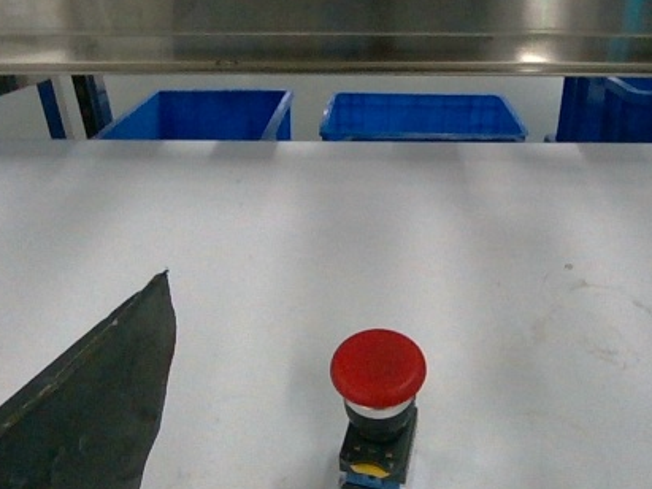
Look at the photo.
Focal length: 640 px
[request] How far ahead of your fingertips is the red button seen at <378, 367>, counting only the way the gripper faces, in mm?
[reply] roughly 107 mm
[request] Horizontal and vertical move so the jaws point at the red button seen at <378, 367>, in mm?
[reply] 5 mm to the left, then 130 mm down
